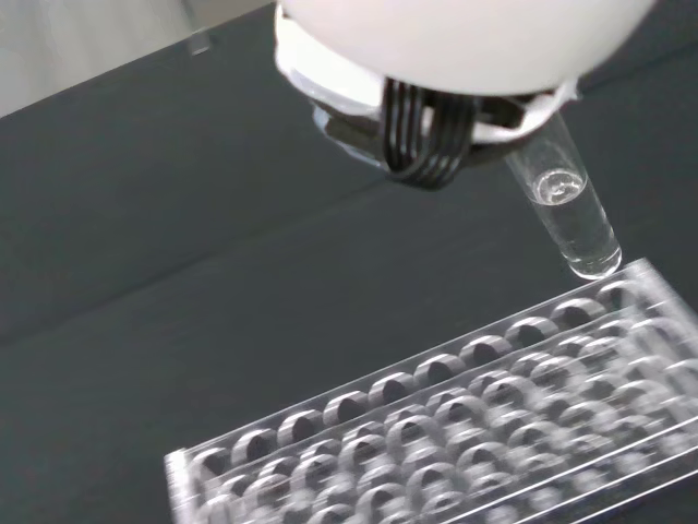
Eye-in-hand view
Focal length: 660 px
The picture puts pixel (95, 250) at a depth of 0.543 meters.
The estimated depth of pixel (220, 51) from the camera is 0.686 meters.
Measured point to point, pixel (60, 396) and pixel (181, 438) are 0.105 meters apart.
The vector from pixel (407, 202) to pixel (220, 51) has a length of 0.315 meters.
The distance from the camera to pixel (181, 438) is 0.413 meters.
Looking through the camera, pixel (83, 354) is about 0.477 meters away.
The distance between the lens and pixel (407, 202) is 0.488 meters.
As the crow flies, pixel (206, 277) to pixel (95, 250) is 0.113 meters.
